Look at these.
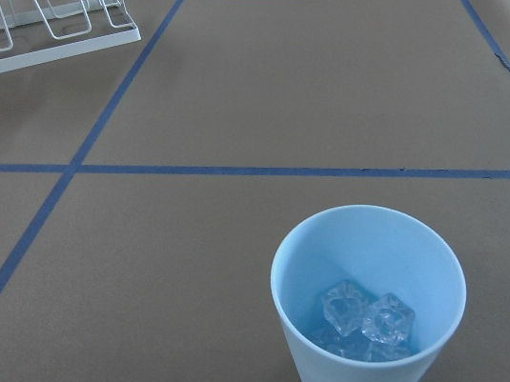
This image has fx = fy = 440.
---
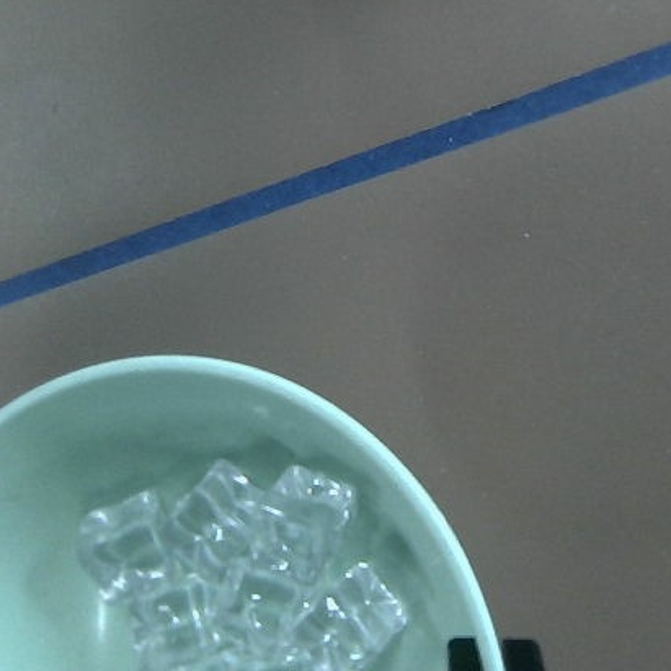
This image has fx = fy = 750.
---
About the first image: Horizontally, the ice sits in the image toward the right.
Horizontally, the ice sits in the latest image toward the left.
